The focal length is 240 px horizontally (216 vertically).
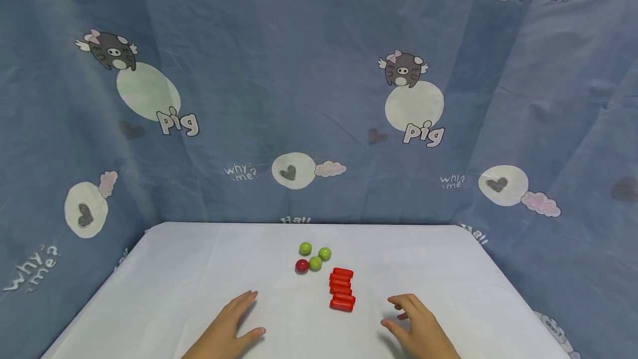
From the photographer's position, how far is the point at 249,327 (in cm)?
48.9

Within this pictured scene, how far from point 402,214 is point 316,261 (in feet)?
1.153

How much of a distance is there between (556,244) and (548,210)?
3.36 inches

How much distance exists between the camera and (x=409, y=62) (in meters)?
0.518

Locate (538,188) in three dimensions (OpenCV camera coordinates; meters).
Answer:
(0.512, 0.025, 0.584)

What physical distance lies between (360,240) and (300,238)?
7.14 inches

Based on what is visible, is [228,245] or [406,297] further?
[228,245]

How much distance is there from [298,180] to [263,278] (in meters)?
0.295

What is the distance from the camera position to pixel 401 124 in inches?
24.29

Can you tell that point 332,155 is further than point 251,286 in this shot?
Yes

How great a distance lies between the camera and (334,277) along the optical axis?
23.43 inches

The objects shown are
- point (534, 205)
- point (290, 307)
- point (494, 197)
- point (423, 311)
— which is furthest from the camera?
point (494, 197)

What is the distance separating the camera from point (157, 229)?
2.374 ft

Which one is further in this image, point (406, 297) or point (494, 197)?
point (494, 197)

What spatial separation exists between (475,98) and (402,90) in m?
0.188

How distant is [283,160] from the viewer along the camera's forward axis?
2.115 feet

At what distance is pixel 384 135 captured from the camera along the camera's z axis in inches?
25.29

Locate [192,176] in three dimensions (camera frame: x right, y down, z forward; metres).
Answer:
(-0.376, -0.009, 0.672)

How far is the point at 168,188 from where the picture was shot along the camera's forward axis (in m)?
0.689

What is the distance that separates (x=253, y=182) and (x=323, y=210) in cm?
24.3

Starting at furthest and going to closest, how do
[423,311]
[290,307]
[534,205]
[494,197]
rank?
1. [494,197]
2. [534,205]
3. [290,307]
4. [423,311]

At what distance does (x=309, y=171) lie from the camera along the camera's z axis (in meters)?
0.691

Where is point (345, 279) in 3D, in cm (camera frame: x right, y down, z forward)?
(4.6, 27.5, 59.4)
